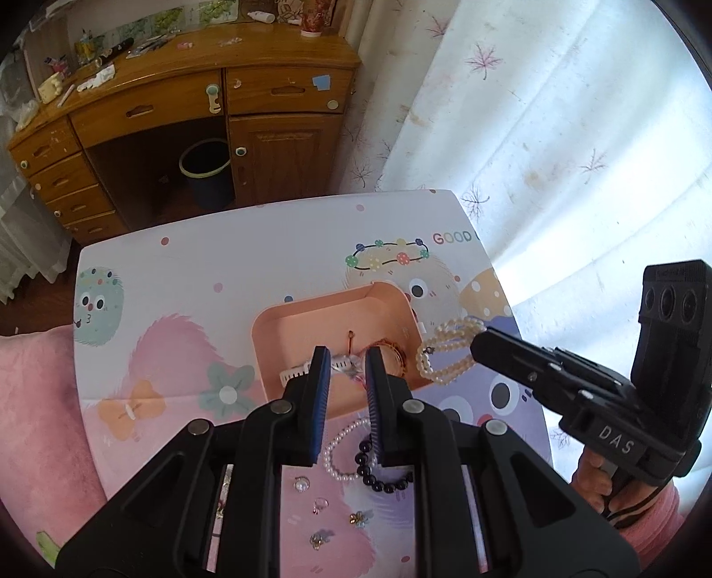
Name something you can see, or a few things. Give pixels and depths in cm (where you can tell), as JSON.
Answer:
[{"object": "small white pearl bracelet", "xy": [343, 454]}, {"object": "dark round-bead bracelet", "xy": [378, 471]}, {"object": "bench", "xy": [200, 276], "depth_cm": 31.6}]

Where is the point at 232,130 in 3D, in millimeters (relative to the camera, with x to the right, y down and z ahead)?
(-336, -426, 652)

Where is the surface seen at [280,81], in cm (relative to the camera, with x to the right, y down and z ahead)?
(-17.6, -50.6, 55.0)

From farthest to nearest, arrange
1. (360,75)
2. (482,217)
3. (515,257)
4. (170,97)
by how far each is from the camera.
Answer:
(360,75)
(170,97)
(482,217)
(515,257)

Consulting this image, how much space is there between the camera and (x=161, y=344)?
10.61 inches

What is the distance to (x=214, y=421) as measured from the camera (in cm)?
25.2

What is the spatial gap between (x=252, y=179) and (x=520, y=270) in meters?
0.84

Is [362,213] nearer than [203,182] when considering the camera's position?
Yes

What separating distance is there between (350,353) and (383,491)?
0.18 metres

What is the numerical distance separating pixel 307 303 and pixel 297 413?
0.738ft

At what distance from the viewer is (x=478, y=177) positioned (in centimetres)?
41.7

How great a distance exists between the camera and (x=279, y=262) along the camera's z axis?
1.143 ft

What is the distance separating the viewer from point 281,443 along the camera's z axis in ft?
0.21

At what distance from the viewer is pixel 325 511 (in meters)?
0.23

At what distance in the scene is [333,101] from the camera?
0.65 meters

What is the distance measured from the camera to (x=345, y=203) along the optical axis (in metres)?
0.41

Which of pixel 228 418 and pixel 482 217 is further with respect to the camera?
pixel 482 217

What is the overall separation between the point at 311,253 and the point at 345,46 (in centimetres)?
69.2
